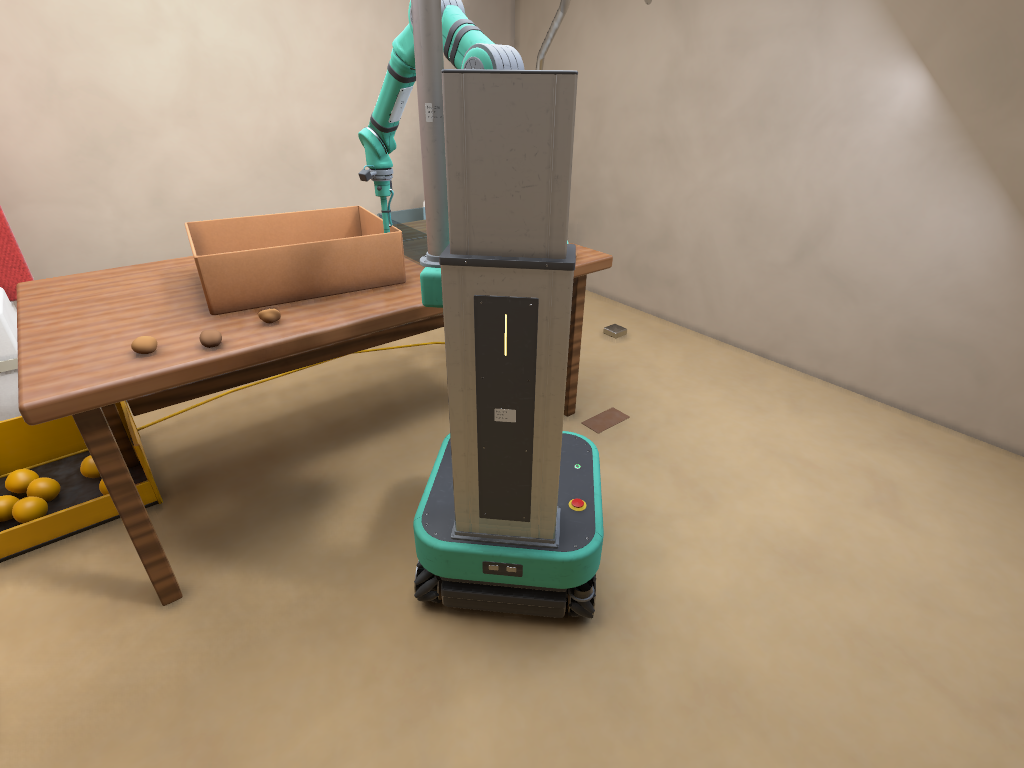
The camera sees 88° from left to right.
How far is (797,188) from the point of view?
7.942ft

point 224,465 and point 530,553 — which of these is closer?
point 530,553

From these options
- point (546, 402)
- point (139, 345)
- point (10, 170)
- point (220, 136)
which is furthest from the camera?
point (220, 136)

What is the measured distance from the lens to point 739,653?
4.433 feet

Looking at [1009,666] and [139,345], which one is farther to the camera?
[1009,666]

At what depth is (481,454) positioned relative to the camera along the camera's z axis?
3.921 ft

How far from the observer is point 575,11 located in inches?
120.15

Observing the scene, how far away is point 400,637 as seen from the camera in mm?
1378

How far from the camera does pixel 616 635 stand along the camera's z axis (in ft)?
4.563

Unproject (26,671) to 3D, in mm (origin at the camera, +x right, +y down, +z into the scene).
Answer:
(-1173, 694, 1288)

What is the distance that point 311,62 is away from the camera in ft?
9.200

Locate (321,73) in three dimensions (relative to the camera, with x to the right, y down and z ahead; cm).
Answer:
(-102.0, -166.2, 285.4)

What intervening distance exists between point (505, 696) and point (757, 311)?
7.417ft

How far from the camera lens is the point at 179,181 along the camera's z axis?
8.687 ft

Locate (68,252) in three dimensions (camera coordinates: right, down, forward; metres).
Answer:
(-2.069, -0.613, 2.487)

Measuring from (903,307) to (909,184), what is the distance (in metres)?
0.492

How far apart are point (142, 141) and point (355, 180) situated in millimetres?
1058

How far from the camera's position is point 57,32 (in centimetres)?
219.0

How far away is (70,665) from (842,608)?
1998 millimetres

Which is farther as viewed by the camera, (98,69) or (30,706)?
(98,69)

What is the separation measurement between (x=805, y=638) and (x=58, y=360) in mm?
1924

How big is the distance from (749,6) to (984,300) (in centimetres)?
157.3

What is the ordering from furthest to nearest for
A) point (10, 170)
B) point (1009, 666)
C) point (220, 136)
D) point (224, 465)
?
point (220, 136) → point (10, 170) → point (224, 465) → point (1009, 666)
